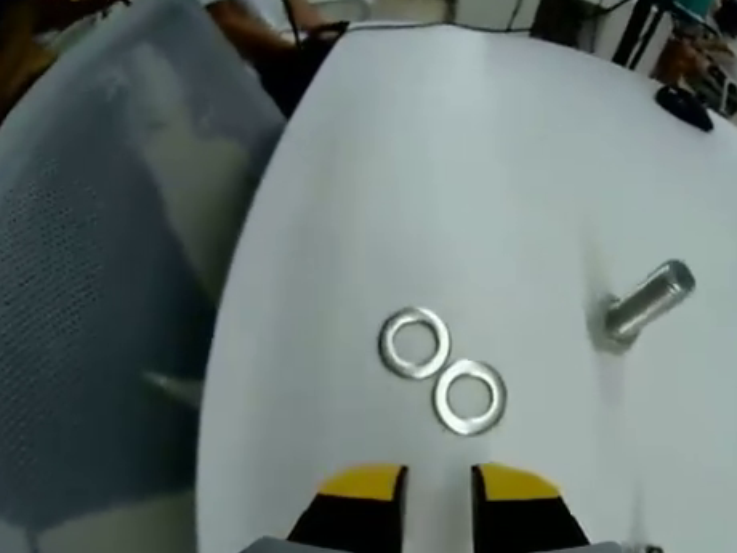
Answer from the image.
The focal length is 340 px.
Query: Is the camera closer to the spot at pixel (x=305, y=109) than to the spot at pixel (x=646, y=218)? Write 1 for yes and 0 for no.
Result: 0
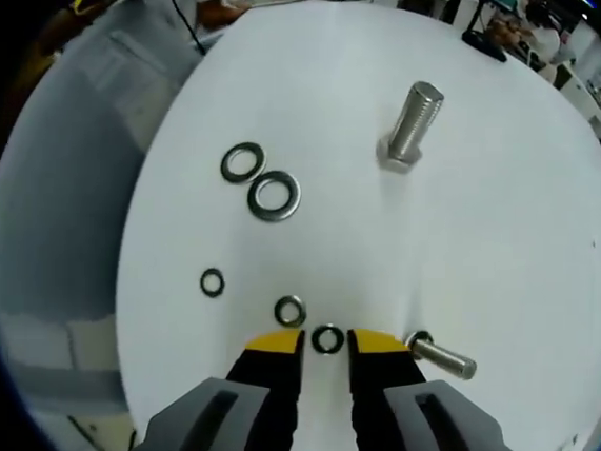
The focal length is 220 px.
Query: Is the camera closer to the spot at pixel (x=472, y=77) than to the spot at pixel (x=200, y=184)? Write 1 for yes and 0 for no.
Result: 0
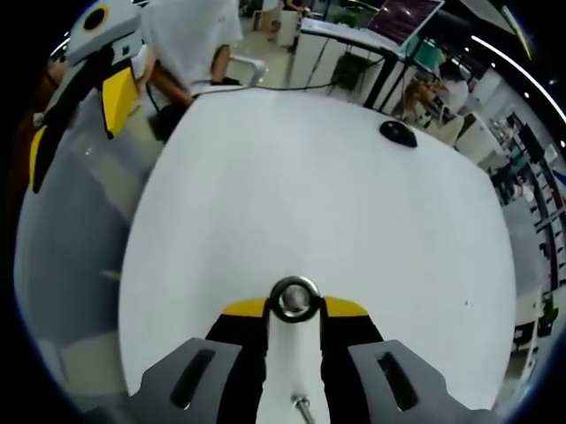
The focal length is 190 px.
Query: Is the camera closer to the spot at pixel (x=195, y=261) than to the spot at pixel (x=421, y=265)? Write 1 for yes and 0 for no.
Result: 1
